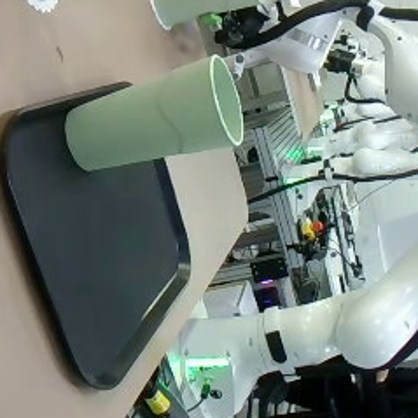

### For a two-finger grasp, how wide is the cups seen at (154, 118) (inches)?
~2.8 in.

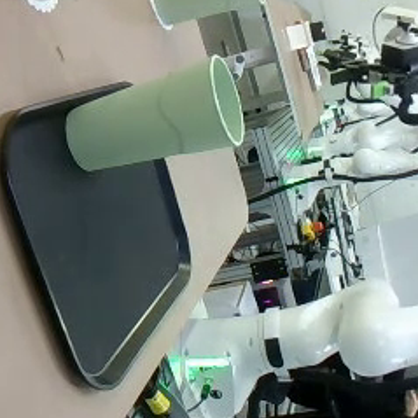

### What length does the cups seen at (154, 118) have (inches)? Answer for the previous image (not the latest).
~6.7 in.

